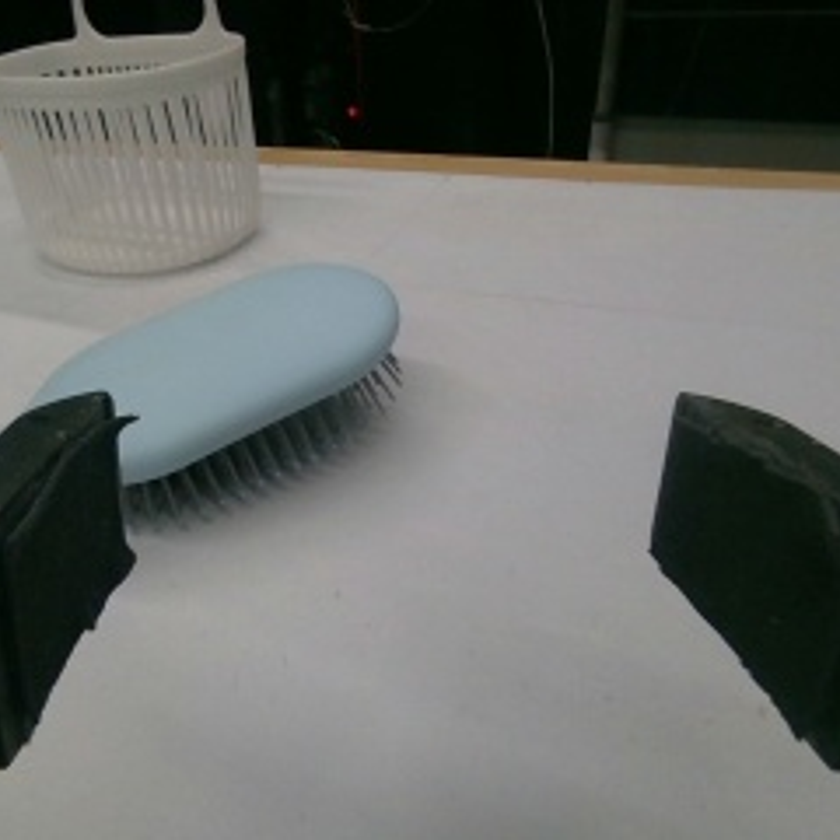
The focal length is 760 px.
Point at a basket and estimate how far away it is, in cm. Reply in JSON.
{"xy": [120, 159], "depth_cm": 33.4}
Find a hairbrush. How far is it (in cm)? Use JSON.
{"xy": [183, 397], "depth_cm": 20.6}
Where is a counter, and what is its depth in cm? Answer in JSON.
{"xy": [565, 404], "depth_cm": 25.4}
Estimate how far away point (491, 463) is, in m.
0.234
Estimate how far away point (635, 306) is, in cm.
30.2
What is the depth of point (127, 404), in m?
0.207
